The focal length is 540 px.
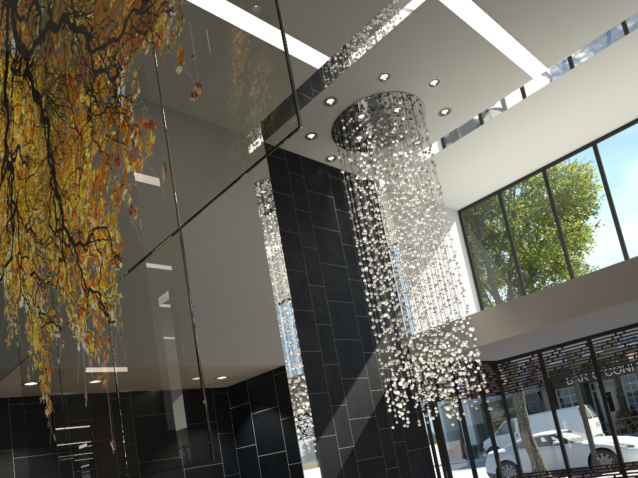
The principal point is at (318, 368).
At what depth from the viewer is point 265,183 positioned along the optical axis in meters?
7.16

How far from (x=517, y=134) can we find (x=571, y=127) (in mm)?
897

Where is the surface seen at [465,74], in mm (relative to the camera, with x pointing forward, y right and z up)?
(6704, 1823, 3659)

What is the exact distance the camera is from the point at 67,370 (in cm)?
186

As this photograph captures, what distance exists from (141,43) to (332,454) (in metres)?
5.76

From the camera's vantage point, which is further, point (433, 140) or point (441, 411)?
point (441, 411)

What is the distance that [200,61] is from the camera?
1230 mm

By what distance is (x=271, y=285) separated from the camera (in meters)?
6.80

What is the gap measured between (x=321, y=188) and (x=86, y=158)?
260 inches

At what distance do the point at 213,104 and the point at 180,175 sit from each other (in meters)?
0.19

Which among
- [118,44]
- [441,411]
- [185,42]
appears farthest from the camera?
[441,411]

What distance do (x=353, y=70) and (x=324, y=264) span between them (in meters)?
2.44

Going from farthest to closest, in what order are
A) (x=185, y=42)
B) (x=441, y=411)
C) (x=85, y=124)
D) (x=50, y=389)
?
(x=441, y=411), (x=50, y=389), (x=85, y=124), (x=185, y=42)

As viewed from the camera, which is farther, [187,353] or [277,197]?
[277,197]

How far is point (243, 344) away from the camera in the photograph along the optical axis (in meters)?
6.27

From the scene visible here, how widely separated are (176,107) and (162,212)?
25cm

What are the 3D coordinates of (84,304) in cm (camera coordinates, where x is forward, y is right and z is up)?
(174, -76, 21)

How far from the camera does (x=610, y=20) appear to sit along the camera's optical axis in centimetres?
622

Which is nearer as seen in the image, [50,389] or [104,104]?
[104,104]

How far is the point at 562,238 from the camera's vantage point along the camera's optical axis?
9.32m

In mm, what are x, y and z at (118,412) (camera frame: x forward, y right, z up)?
(1571, -587, -132)

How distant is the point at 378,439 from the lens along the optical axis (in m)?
7.49

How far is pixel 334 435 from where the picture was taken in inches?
272
